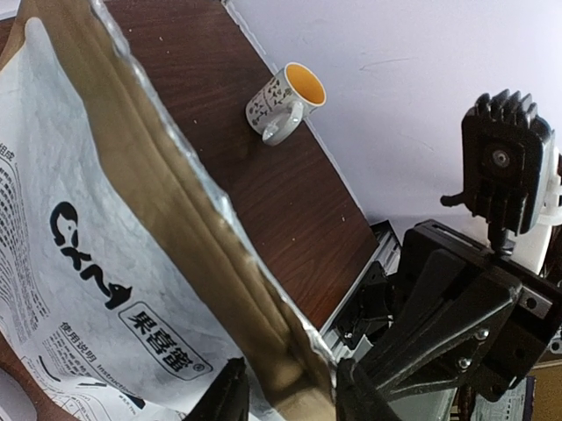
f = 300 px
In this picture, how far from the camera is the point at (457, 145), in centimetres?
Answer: Close to 50.4 centimetres.
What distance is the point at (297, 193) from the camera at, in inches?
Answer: Approximately 20.8 inches.
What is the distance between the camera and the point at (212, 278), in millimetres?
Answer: Estimated at 83 millimetres.
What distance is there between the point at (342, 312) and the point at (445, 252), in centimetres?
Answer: About 39.5 centimetres, straight-line.
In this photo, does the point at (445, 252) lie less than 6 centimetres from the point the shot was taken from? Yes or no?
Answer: No.
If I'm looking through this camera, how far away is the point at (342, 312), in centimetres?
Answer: It's 50.1 centimetres away.
